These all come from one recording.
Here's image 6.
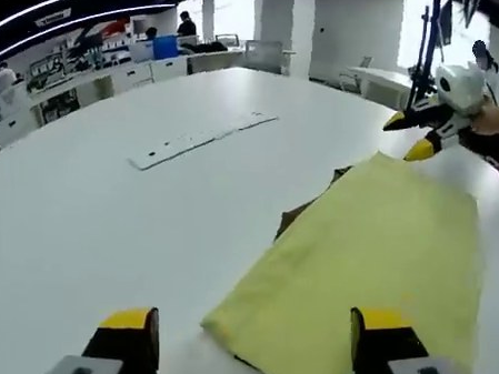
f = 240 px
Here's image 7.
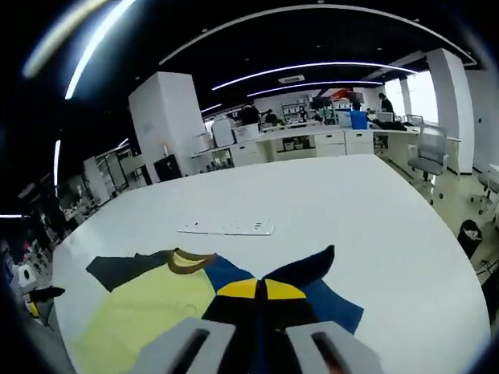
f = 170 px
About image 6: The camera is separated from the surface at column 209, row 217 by 0.224 metres.
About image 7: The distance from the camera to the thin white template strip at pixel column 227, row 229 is 0.430 metres.
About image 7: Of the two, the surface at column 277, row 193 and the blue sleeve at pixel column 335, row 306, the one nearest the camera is the blue sleeve at pixel column 335, row 306.
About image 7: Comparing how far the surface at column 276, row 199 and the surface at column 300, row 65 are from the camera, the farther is the surface at column 300, row 65.
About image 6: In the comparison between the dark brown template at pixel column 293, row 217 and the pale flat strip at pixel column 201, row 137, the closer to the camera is the dark brown template.
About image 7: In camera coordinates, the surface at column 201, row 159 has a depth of 3.058 metres.
